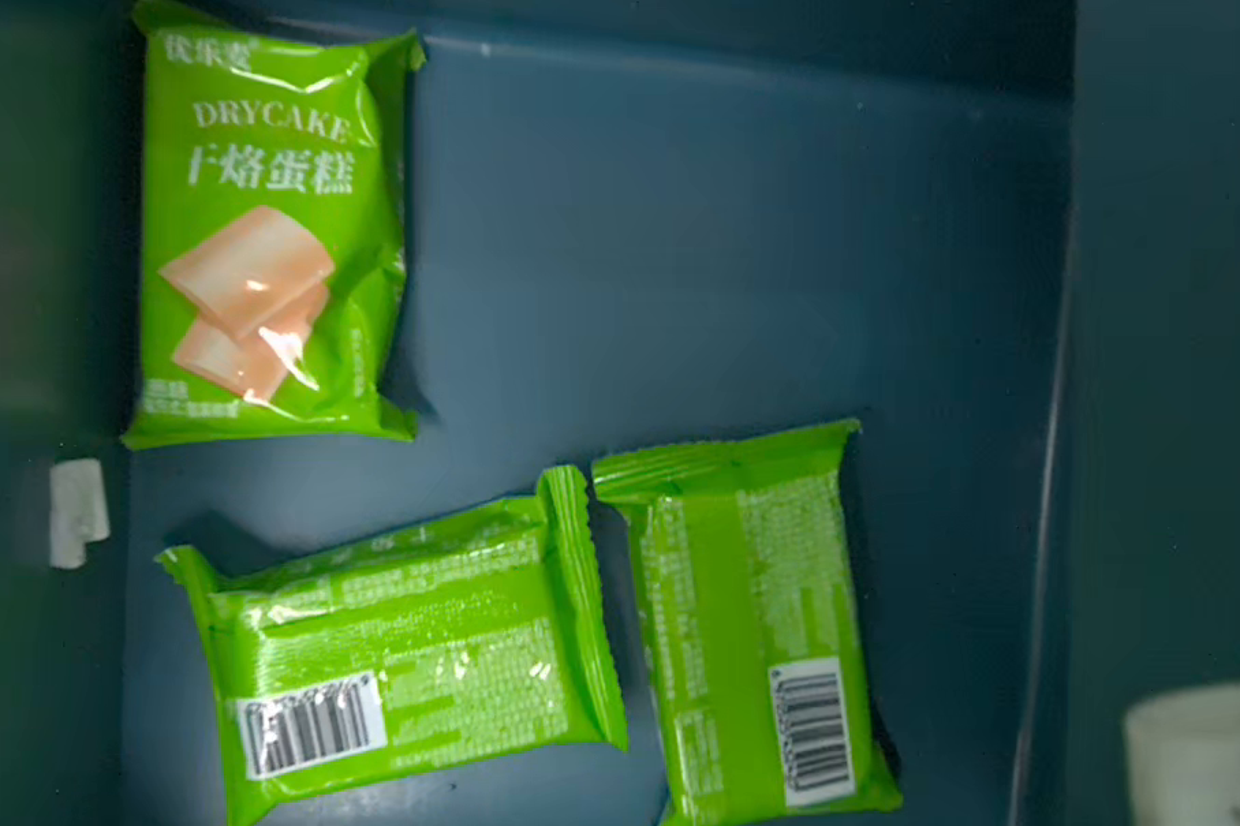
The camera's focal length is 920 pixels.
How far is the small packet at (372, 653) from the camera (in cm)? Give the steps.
Physical size ≈ 7.2 cm
Opposite edges: (215, 691), (600, 599)
Size in pixels = √((600 - 215)² + (691 - 599)²) = 396 px
Distance = focal length × physical size / size in pixels = 920 × 7.2 / 396 = 16.7 cm
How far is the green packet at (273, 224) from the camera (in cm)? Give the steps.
Physical size ≈ 4.5 cm
Opposite edges: (142, 221), (401, 227)
Size in pixels = √((401 - 142)² + (227 - 221)²) = 259 px
Distance = focal length × physical size / size in pixels = 920 × 4.5 / 259 = 16.0 cm
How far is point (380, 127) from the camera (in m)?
0.17
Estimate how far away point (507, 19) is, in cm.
17.5
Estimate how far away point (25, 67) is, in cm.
13.1
